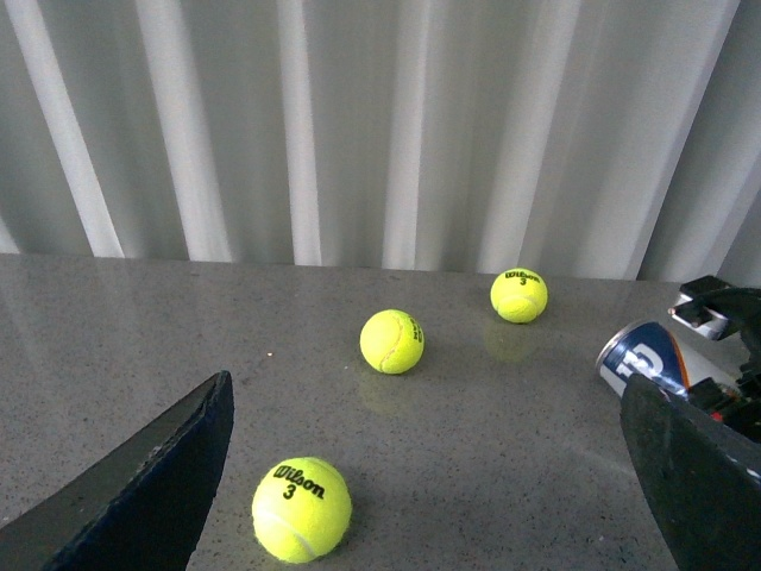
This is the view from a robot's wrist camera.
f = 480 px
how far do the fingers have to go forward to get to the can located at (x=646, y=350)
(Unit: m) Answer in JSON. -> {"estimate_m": 0.230}
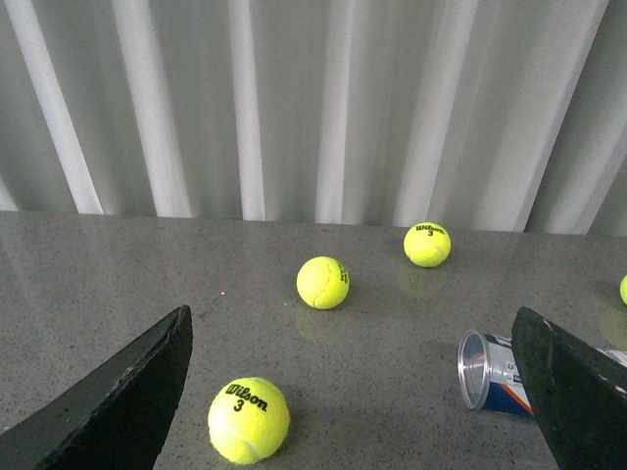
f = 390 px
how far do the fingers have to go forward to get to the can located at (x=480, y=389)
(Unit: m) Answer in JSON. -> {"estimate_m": 0.170}
